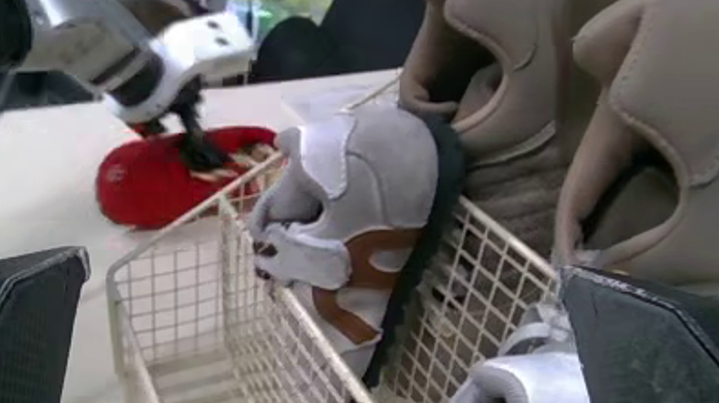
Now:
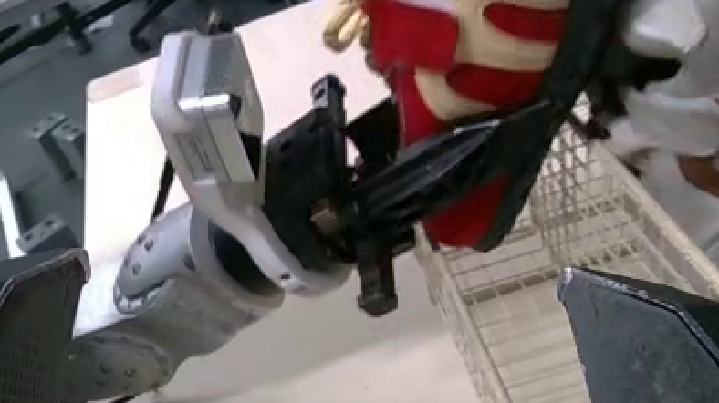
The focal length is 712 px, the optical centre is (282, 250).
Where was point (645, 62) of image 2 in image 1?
[306, 211]
